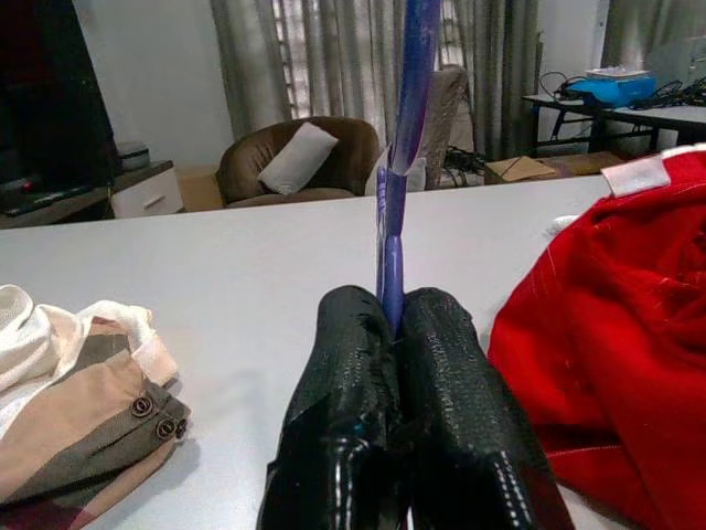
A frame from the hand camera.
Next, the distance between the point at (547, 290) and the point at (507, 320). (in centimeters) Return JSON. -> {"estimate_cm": 4.0}
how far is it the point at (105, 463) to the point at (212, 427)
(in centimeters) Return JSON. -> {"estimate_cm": 6.2}
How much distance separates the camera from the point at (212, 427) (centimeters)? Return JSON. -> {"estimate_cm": 26.4}
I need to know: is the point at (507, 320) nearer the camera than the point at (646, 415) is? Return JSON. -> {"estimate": false}
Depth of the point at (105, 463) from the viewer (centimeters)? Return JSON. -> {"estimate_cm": 21.2}
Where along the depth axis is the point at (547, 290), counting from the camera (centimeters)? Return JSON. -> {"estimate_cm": 24.5}
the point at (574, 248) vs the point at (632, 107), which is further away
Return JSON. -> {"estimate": "point at (632, 107)"}
